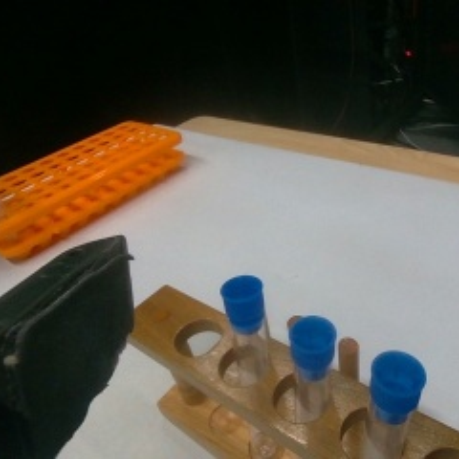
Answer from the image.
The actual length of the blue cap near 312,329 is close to two centimetres.
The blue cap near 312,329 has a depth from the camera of fourteen centimetres.
